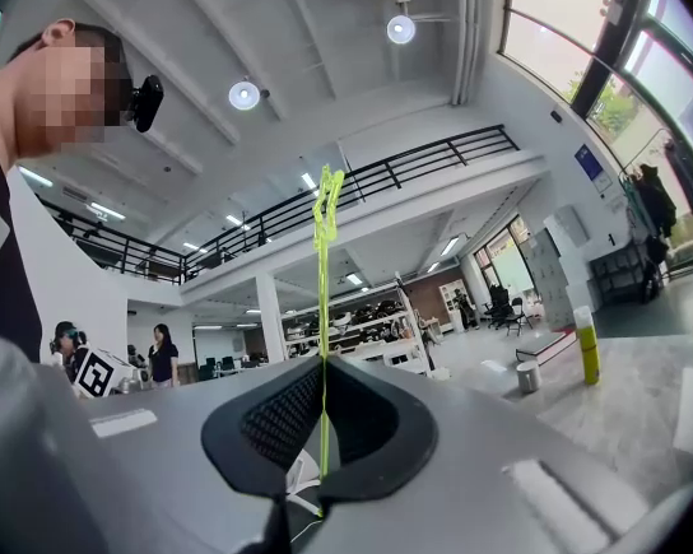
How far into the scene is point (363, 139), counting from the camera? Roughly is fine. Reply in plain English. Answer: Point (363, 139) is at a depth of 3.6 meters.
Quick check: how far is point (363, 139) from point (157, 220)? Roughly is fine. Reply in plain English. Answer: The Euclidean distance from point (363, 139) to point (157, 220) measures 7.2 meters.
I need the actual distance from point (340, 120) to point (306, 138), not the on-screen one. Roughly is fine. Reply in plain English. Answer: In the real scene, point (340, 120) and point (306, 138) are separated by 0.9 meters, point to point.
